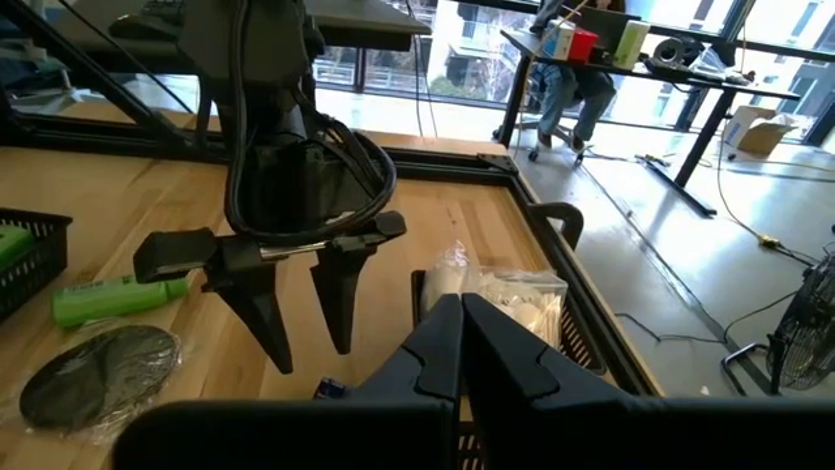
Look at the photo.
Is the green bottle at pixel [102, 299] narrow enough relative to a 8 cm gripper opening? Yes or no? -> Yes
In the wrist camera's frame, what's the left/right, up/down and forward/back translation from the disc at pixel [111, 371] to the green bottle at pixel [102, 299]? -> 3.5 cm to the left / 4.9 cm up / 3.6 cm forward
